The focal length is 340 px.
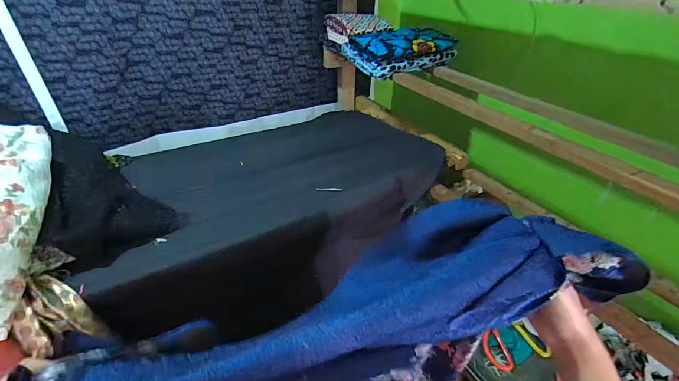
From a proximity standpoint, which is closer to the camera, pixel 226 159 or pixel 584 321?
pixel 584 321

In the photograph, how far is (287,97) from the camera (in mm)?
1243

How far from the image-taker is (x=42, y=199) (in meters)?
0.555

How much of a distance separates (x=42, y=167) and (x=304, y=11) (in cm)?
86.4

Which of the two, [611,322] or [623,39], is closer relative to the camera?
[611,322]

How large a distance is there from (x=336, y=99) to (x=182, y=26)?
0.561m

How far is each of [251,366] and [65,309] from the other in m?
0.475

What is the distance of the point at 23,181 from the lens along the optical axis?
52.9 cm

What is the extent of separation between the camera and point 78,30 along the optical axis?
851 mm

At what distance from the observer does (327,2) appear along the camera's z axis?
1.138 meters

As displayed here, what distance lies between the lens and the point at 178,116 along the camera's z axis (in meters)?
1.089

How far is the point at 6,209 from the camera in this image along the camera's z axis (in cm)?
50.0

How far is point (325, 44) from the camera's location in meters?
1.114

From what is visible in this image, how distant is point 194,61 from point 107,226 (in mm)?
612

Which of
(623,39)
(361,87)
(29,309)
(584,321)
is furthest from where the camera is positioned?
(361,87)

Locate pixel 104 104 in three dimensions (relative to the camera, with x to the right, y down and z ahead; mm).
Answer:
(-667, -243, 954)

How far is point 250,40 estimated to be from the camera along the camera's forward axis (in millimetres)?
1079

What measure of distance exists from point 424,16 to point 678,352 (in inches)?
45.71

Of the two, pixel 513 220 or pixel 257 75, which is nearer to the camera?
pixel 513 220

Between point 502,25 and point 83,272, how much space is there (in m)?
1.308

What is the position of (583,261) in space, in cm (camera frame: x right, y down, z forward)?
(23.9, 7.0, 33.0)

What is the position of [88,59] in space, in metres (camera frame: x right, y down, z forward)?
(-0.660, -0.346, 0.886)

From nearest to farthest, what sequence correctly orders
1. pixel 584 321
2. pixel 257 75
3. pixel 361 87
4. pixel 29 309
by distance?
pixel 584 321 → pixel 29 309 → pixel 257 75 → pixel 361 87
